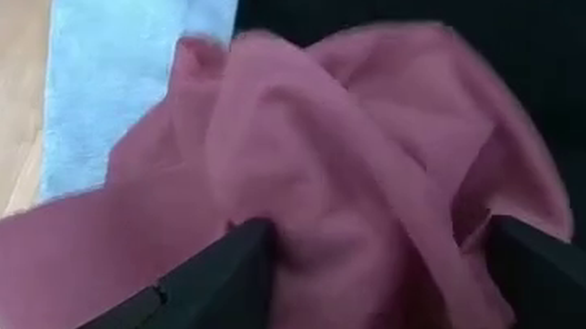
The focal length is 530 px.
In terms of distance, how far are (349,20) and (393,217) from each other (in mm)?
72

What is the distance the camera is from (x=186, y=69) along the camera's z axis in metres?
0.153

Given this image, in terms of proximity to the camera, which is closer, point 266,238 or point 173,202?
point 266,238

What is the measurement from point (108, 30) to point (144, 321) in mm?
178

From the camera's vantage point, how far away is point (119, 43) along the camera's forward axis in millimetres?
215

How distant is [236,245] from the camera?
3.59 inches

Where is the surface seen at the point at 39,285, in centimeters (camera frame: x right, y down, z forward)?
(-6.9, 3.3, 14.9)

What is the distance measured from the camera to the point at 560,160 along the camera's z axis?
0.156 meters

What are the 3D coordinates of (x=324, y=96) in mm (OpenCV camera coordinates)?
(7, -14, 106)

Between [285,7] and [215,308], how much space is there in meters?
0.112

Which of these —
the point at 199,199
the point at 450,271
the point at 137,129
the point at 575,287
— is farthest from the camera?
the point at 137,129

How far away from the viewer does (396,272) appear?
0.333 ft

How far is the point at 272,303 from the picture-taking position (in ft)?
0.347

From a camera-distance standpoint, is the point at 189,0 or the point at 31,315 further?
the point at 189,0

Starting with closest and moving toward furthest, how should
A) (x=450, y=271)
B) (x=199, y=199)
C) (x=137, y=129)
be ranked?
(x=450, y=271) → (x=199, y=199) → (x=137, y=129)

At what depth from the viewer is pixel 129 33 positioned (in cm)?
21.4

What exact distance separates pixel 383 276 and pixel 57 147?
154 mm

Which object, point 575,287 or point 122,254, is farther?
point 122,254

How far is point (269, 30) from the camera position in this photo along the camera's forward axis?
6.46 inches

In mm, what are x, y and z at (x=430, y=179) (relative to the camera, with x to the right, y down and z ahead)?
(27, 3, 103)

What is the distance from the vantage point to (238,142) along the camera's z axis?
112mm

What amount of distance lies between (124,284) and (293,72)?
76 mm

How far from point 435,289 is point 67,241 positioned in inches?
3.96
